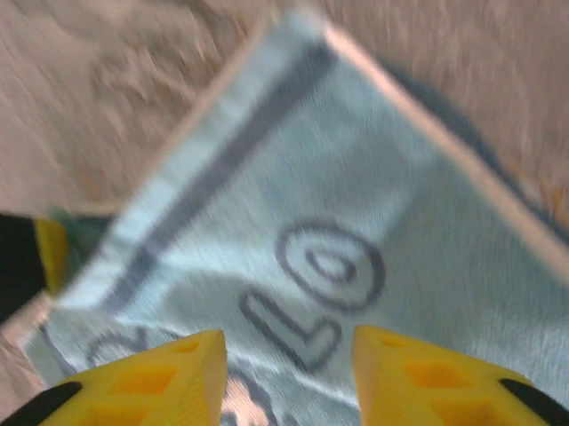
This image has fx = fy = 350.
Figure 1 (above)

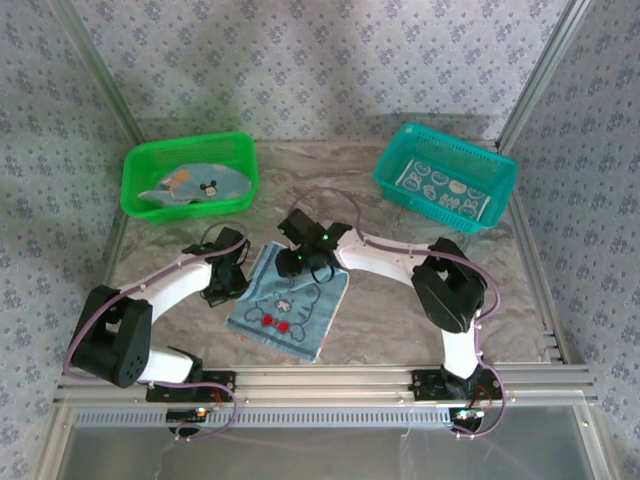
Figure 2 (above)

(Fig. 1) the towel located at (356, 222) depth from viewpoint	5.4 inches
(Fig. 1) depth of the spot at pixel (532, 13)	5.0 inches
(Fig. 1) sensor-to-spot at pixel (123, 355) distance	7.8 inches
